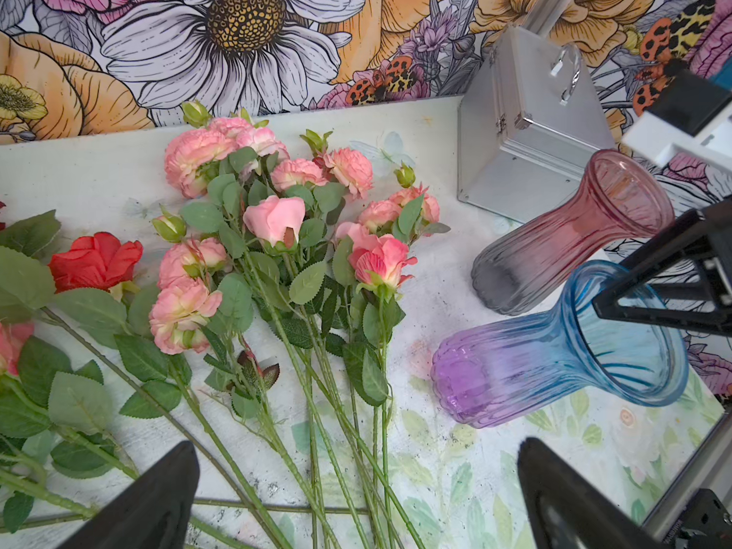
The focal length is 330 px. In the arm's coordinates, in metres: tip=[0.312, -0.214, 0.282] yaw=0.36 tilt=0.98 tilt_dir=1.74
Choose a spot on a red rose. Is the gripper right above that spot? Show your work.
Red rose: pixel (99, 261)
Going straight down, the gripper lands at: (292, 458)
Offset right in the picture ≈ -0.201 m
Offset up in the picture ≈ 0.158 m
Picture right, in the arm's axes = (cos(yaw), sin(yaw)) = (cos(0.36), sin(0.36)) = (0.936, 0.352)
Picture up, in the arm's axes = (-sin(yaw), cos(yaw)) = (-0.352, 0.936)
Move = offset right × picture right + offset up × picture up = -0.201 × (0.936, 0.352) + 0.158 × (-0.352, 0.936) = (-0.244, 0.077) m
New position = tip + move = (0.312, -0.214) + (-0.244, 0.077) = (0.068, -0.137) m
Distance to move = √((-0.244)² + 0.077²) = 0.256 m
Lined up (within 0.02 m)? 0.256 ≥ 0.02, so no
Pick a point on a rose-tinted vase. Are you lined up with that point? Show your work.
Rose-tinted vase: pixel (594, 224)
Going straight down, the gripper lands at: (292, 458)
Offset right in the picture ≈ 0.266 m
Offset up in the picture ≈ 0.194 m
Picture right, in the arm's axes = (cos(yaw), sin(yaw)) = (cos(0.36), sin(0.36)) = (0.936, 0.352)
Picture up, in the arm's axes = (-sin(yaw), cos(yaw)) = (-0.352, 0.936)
Move = offset right × picture right + offset up × picture up = 0.266 × (0.936, 0.352) + 0.194 × (-0.352, 0.936) = (0.181, 0.275) m
New position = tip + move = (0.312, -0.214) + (0.181, 0.275) = (0.493, 0.061) m
Distance to move = √(0.181² + 0.275²) = 0.329 m
Lined up (within 0.02 m)? 0.329 ≥ 0.02, so no
